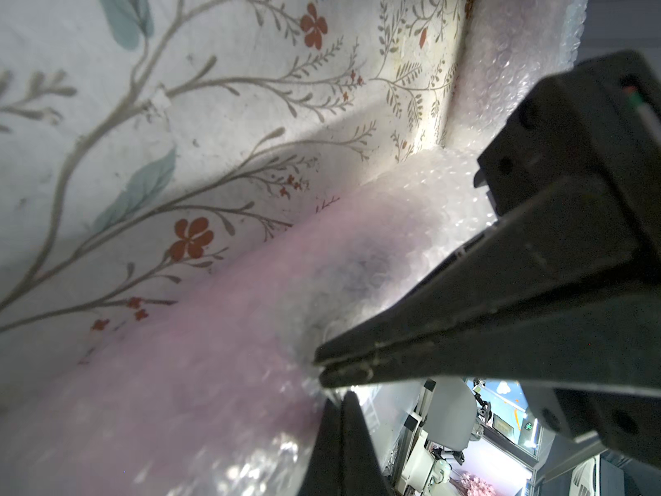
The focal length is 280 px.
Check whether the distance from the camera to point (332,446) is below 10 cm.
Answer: Yes
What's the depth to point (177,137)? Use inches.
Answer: 3.2 in
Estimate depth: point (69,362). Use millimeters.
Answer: 80 mm
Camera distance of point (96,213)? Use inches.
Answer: 2.9 in
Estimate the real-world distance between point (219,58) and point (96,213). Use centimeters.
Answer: 5.3 cm
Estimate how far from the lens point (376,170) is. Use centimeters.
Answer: 18.0 cm
